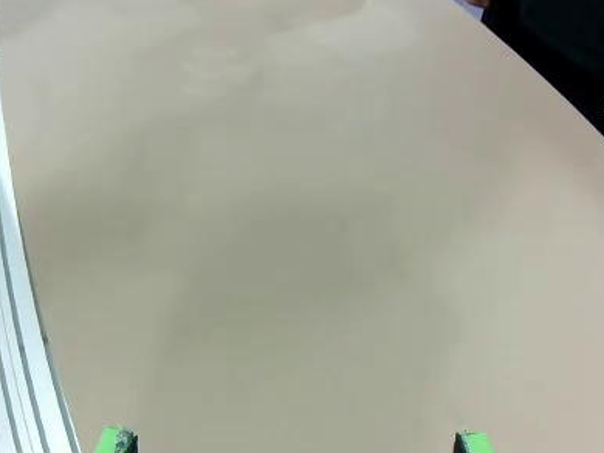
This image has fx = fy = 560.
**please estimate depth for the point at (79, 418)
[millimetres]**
379 millimetres

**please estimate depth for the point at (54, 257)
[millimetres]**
466 millimetres

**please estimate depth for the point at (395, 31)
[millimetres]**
670 millimetres

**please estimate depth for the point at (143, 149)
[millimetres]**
542 millimetres

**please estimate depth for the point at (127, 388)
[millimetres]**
395 millimetres

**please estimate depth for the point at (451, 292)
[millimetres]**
449 millimetres

